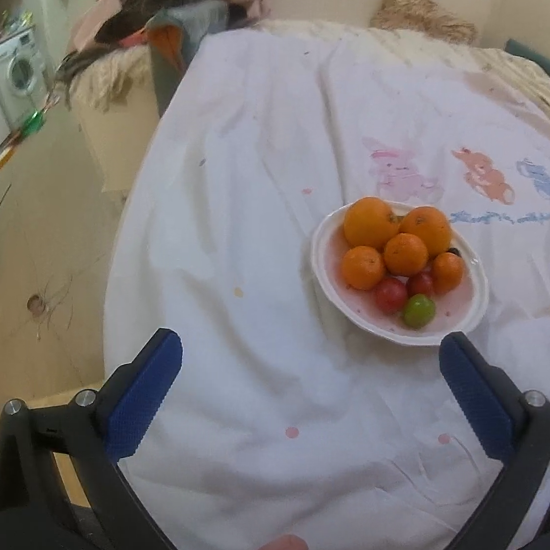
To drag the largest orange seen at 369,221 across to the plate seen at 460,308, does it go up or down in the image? down
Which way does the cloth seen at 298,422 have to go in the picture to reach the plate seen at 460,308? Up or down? up
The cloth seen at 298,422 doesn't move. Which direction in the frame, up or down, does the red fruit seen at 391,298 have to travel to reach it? down
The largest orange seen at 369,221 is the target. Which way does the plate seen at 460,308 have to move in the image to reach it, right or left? left
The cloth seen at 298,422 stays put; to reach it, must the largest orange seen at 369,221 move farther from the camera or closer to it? closer
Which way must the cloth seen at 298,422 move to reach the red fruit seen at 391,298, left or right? right
